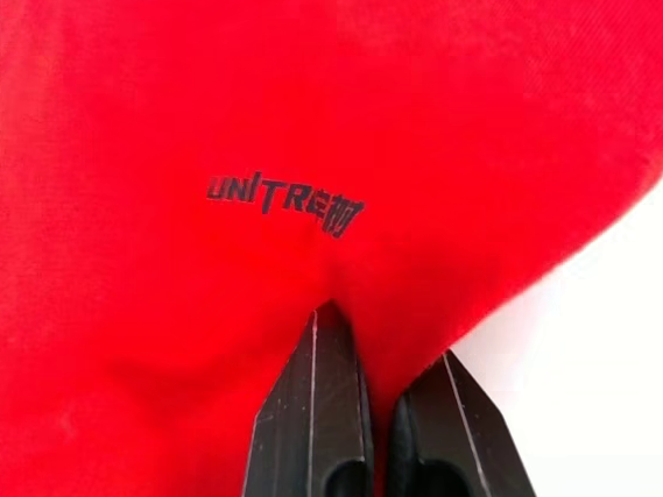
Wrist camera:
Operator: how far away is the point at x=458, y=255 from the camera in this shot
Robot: 6.3 cm
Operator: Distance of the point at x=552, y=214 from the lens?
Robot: 6.2 cm
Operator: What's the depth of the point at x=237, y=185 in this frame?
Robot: 10.3 cm
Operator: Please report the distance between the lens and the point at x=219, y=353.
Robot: 10.7 cm
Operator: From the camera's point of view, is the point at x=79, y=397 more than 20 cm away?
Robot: no
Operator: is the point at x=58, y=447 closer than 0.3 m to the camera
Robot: yes
